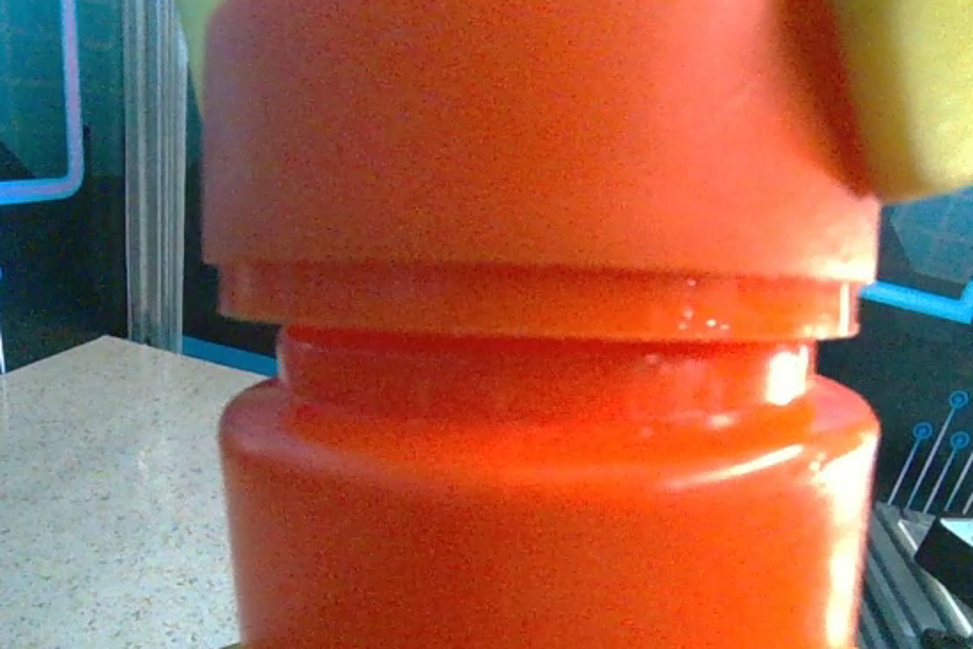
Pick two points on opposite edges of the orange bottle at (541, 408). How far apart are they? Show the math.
Real size ≈ 5.3 cm
Edges: (229, 408), (867, 408)
Size in the image = 867 - 229 = 638 px
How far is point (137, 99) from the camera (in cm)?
63.1
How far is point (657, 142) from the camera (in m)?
0.042
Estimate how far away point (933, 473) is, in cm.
68.0
